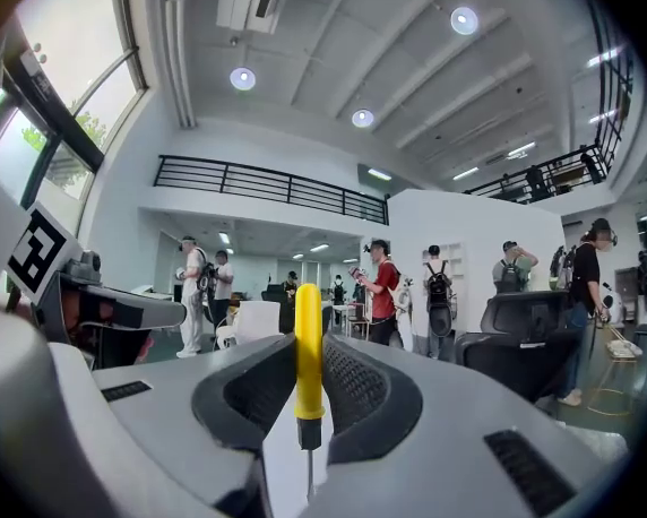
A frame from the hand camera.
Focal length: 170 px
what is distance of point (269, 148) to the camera 354 cm
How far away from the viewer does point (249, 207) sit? 311 cm
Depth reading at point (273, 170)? 352 cm
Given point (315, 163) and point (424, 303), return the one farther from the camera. Point (315, 163)
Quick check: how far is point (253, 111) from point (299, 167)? 203 cm
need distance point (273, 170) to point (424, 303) 440 cm
